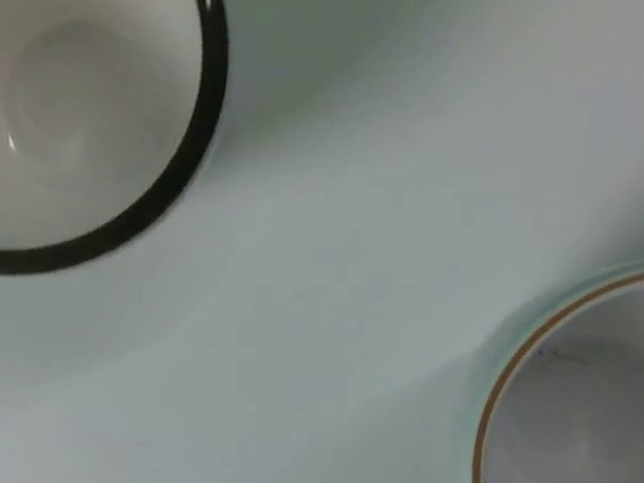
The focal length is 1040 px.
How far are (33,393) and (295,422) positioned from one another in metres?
0.065

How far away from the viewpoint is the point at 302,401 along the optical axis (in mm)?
251

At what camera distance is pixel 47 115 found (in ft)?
0.786

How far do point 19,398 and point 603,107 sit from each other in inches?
6.10

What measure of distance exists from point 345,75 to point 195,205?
0.047 m

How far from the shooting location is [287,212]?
9.92 inches

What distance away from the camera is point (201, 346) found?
25.0 centimetres

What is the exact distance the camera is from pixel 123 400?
0.819 ft

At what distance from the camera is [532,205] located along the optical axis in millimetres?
254

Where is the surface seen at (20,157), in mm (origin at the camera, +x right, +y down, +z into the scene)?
(-71, -20, 241)

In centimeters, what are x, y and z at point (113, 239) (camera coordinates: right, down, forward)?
(-3.5, -0.1, 17.4)

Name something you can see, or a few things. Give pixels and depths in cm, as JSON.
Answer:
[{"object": "black-rimmed cup", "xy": [10, 93], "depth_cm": 23.7}]

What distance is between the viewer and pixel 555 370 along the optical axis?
9.98 inches

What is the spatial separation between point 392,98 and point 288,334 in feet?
0.200

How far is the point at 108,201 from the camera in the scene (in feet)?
0.784
